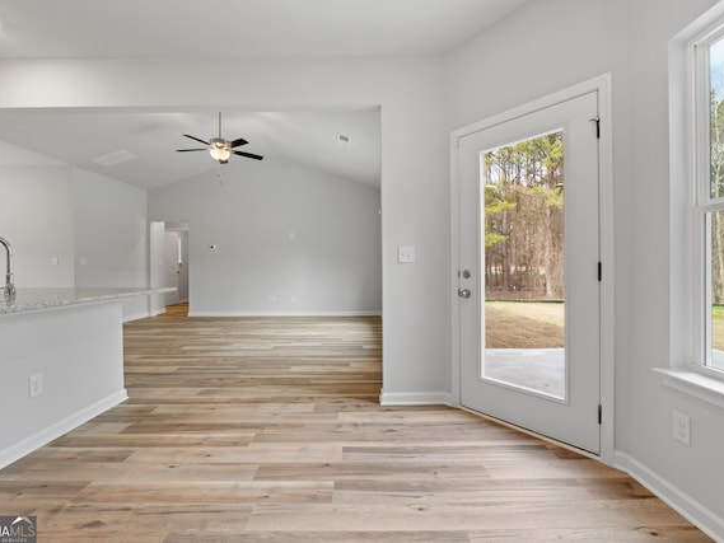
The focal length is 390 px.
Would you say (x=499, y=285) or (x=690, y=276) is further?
(x=499, y=285)

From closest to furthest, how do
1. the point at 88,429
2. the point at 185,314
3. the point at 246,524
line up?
1. the point at 246,524
2. the point at 88,429
3. the point at 185,314

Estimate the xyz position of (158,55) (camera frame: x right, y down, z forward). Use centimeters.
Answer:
(-156, -166, 300)

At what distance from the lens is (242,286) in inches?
335

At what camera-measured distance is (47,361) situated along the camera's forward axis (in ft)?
7.98

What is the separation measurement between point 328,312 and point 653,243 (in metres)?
7.03

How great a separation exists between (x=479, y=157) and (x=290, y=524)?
242 cm

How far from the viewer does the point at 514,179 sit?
8.46ft

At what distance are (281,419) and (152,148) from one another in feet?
19.0

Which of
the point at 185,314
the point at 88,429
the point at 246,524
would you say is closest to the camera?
the point at 246,524

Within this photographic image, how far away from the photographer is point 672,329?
1768 mm

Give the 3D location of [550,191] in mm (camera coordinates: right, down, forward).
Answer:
(1142, -486, 2367)

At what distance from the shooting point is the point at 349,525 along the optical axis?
1607mm

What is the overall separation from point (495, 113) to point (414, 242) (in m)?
1.05

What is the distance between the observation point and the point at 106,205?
285 inches

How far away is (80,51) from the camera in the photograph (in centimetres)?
292

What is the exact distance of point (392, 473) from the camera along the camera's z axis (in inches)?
78.9

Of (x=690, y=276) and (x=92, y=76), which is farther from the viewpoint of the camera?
(x=92, y=76)

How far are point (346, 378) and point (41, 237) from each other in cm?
595

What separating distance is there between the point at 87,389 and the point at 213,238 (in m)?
6.10

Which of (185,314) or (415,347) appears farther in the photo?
(185,314)

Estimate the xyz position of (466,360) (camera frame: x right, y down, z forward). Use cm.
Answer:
(76, 65, 285)

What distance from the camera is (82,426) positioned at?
2.64 m
